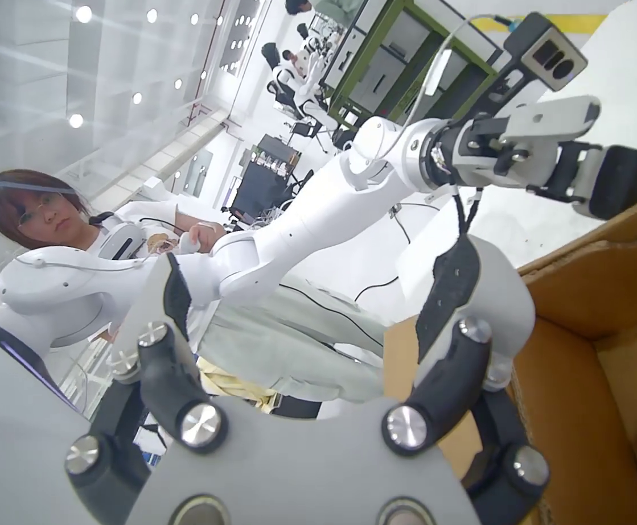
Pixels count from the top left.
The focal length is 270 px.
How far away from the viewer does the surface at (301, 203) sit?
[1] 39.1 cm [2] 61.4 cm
1
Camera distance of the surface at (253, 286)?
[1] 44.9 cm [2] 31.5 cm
1
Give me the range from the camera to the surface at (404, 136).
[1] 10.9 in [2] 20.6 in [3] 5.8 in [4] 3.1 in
1
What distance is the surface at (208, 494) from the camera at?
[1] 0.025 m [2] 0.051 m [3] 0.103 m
2
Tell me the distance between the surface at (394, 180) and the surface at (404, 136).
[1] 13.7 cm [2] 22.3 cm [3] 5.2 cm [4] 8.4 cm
3
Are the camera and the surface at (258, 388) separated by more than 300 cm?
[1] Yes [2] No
2
